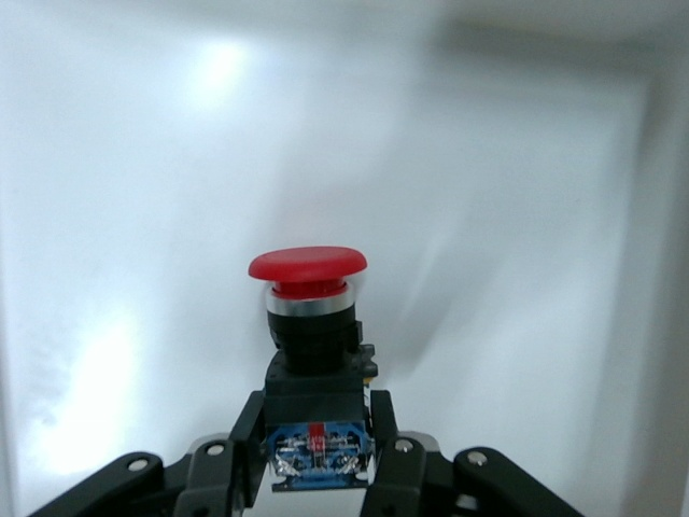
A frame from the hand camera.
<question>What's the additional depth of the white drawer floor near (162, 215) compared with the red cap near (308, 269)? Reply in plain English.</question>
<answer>The extra depth of the white drawer floor near (162, 215) over the red cap near (308, 269) is 5.4 cm.</answer>
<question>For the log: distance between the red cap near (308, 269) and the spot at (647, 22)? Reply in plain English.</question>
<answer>The estimated distance from the spot at (647, 22) to the red cap near (308, 269) is 18.3 cm.</answer>
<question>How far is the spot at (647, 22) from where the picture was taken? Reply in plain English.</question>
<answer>The photo places the spot at (647, 22) at a depth of 17.8 cm.</answer>
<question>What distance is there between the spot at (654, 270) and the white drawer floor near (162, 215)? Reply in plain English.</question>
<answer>The distance from the spot at (654, 270) to the white drawer floor near (162, 215) is 23.3 cm.</answer>
